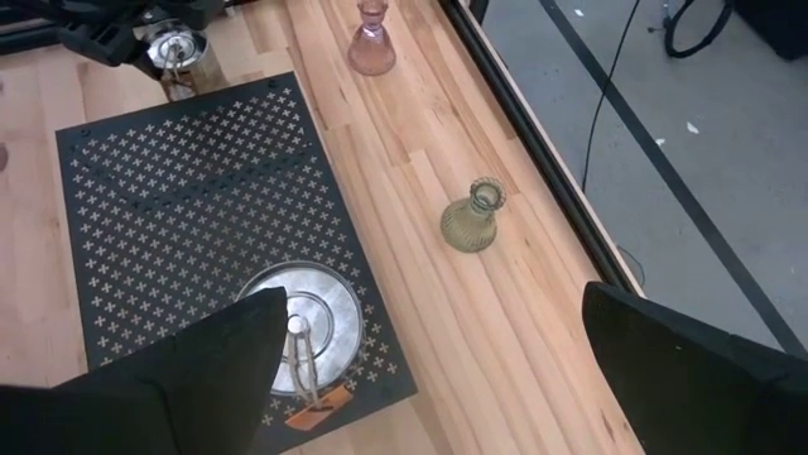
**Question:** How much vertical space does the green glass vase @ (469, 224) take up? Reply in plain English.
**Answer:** It stands 8.6 cm high.

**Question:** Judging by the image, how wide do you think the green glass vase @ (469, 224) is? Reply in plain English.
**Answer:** Around 6.0 cm across.

